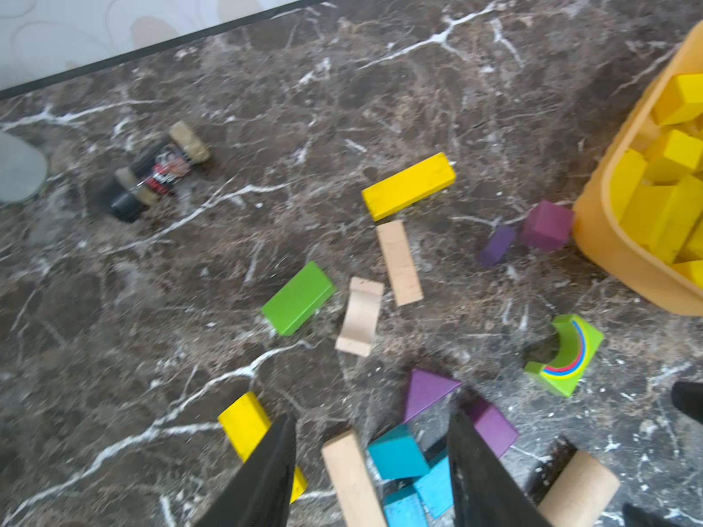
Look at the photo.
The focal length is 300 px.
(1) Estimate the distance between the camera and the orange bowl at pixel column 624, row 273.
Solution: 23.9 cm
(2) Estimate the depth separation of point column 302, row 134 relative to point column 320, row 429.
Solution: 6.3 cm
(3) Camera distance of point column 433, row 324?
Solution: 27.3 cm
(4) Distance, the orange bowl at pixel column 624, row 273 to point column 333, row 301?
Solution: 25.8 cm
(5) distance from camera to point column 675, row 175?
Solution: 25.3 cm
